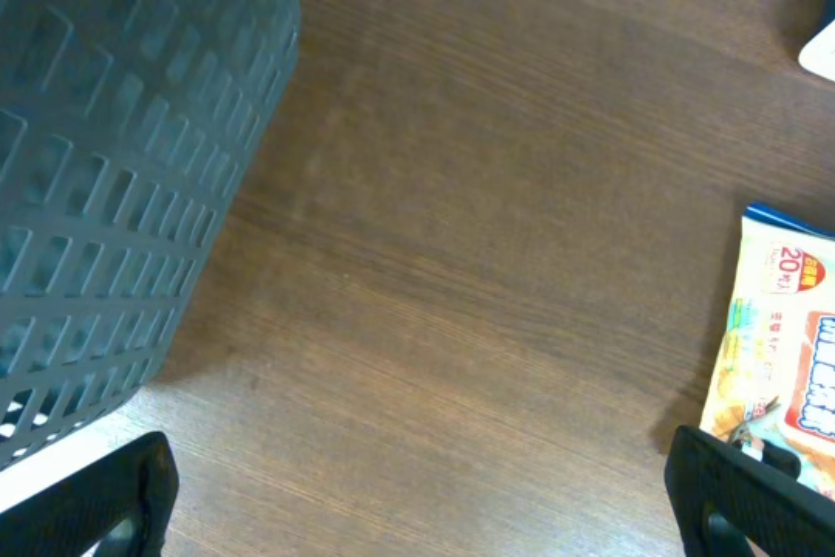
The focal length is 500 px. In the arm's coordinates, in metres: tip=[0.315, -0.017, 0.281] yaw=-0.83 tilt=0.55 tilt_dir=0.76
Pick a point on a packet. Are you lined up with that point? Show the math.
Packet: at (814, 389)
Spot straight below the gripper: (426, 359)
Gap right in the picture: about 0.278 m
Gap up in the picture: about -0.017 m
Picture right, in the arm's axes = (cos(yaw), sin(yaw)) = (cos(-0.83), sin(-0.83)) = (0.675, -0.738)
Picture up, in the arm's axes = (-sin(yaw), cos(yaw)) = (0.738, 0.675)
Move = gap right * picture right + gap up * picture up = 0.278 * (0.675, -0.738) + (-0.017) * (0.738, 0.675) = (0.175, -0.217) m
Target = tip + move = (0.315, -0.017) + (0.175, -0.217) = (0.490, -0.234) m
Length of the move = sqrt(0.175^2 + (-0.217)^2) = 0.279 m
Lined up (within 0.02 m)? 0.279 >= 0.02, so no
